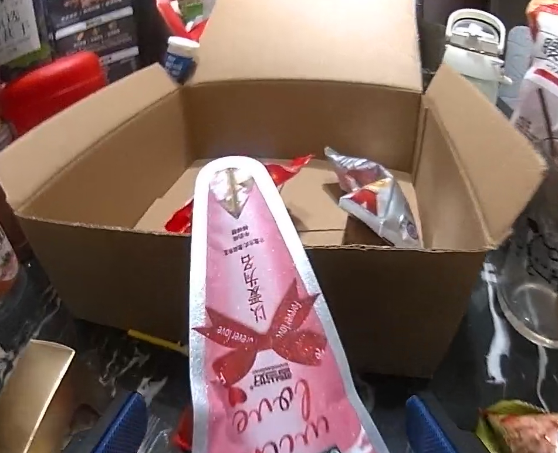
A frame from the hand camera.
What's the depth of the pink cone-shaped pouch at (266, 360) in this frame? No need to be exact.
about 4in
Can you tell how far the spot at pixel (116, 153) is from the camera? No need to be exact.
about 10in
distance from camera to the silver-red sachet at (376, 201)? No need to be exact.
about 9in
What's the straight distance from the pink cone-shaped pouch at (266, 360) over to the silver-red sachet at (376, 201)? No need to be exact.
about 6in
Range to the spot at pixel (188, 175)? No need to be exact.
about 14in
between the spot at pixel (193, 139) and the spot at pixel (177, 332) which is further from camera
the spot at pixel (193, 139)
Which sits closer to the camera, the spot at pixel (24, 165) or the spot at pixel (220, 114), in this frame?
the spot at pixel (24, 165)
